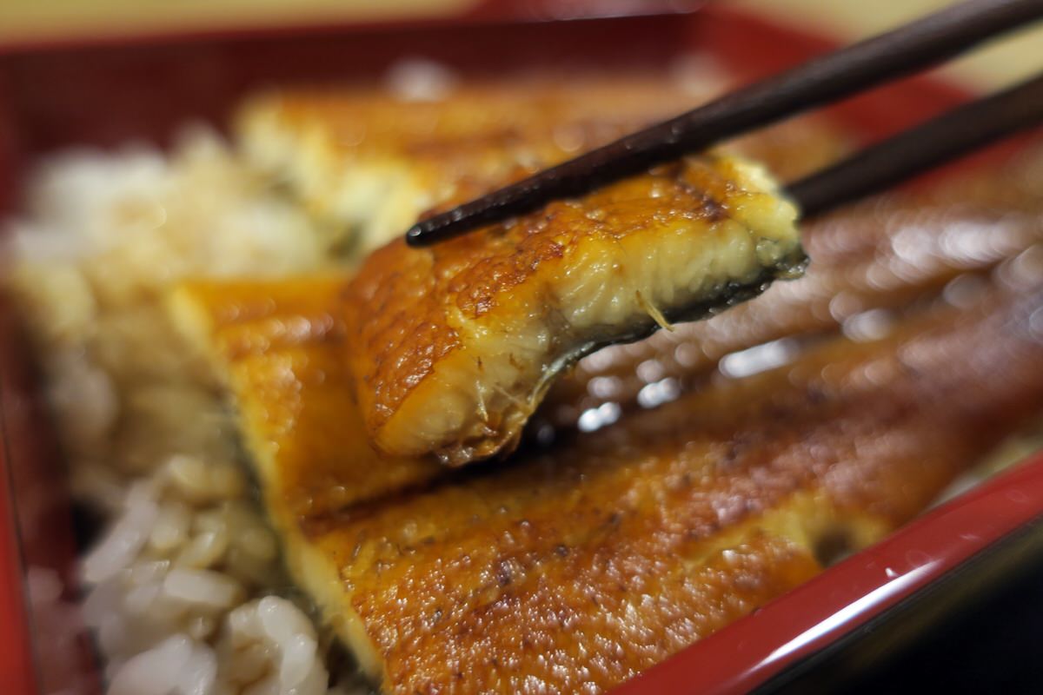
How far back from the lens is the piece of eel held by chopsticks? Round it. -> 10 centimetres
Say the depth of the surface at <918, 487>. Round it. -> 13 centimetres
What is the distance between the camera and the grilled eel fillet near <468, 144>? Round it. -> 16 centimetres
Give the depth of the surface at <102, 122> relative to the camera. Round it. -> 19 centimetres
What's the distance between the grilled eel fillet near <468, 144> and the piece of eel held by chopsticks near <552, 297>? Round it. -> 6 centimetres
